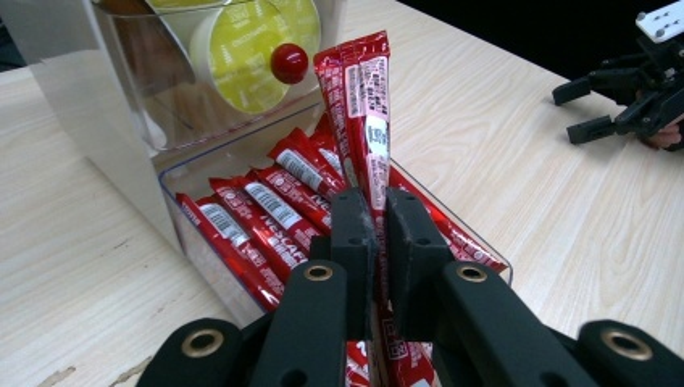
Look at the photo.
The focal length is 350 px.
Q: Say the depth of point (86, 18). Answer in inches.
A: About 4.5 in.
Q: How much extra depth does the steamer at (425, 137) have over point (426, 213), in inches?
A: I can't spot any steamer.
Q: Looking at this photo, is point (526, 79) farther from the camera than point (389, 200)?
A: Yes.
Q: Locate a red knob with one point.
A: (287, 62)
